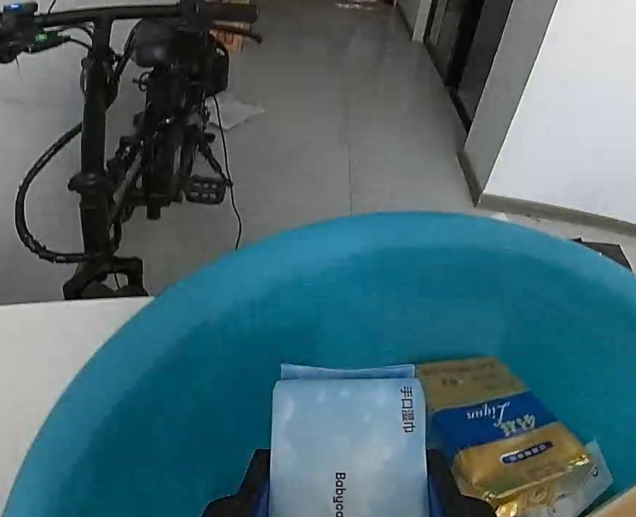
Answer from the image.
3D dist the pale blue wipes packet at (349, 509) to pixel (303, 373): 42 mm
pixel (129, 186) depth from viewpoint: 796 mm
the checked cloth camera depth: not in view
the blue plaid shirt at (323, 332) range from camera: not visible
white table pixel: (10, 356)
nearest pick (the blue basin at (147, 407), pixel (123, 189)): the blue basin at (147, 407)
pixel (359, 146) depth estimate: 1725 mm
